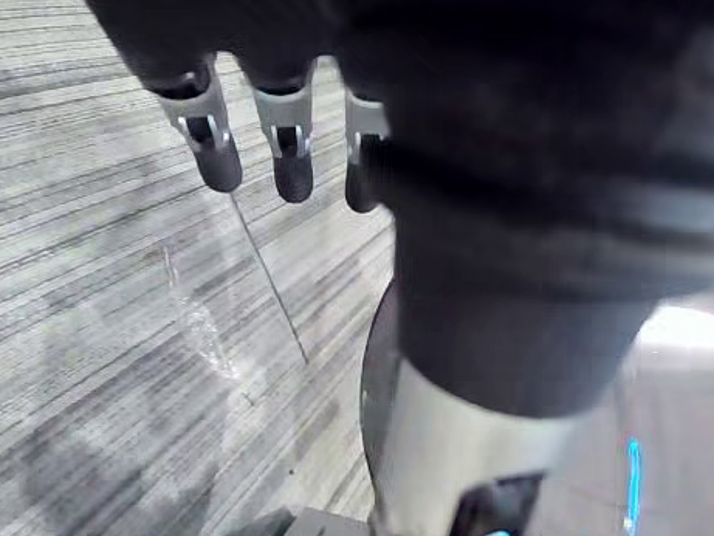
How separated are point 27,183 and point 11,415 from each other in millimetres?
211

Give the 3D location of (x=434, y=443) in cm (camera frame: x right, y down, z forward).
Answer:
(1.7, 3.8, 10.1)

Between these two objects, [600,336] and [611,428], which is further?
[611,428]

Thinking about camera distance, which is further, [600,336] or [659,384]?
[659,384]

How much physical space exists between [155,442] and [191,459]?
5.1cm

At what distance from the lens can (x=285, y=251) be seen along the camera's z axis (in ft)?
2.26

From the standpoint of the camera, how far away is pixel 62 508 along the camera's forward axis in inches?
16.95

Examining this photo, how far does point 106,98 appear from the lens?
50.2 centimetres

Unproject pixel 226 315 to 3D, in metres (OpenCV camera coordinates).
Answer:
(-0.168, 0.060, 0.595)

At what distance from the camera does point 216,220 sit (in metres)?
0.60

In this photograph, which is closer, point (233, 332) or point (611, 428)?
point (611, 428)

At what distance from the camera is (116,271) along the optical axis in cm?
49.2

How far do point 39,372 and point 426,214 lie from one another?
1.597ft

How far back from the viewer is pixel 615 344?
0.06 meters

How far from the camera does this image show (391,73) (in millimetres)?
54

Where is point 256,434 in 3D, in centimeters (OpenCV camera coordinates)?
(-13.4, 21.9, 61.2)

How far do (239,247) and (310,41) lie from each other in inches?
22.84

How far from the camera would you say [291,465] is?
0.65 m

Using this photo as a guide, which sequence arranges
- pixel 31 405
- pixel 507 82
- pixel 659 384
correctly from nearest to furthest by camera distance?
pixel 507 82 → pixel 659 384 → pixel 31 405

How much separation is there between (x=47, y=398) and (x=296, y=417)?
328 mm

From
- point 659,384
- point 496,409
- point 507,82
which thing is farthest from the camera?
point 659,384

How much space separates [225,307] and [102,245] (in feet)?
0.54

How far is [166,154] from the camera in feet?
1.81
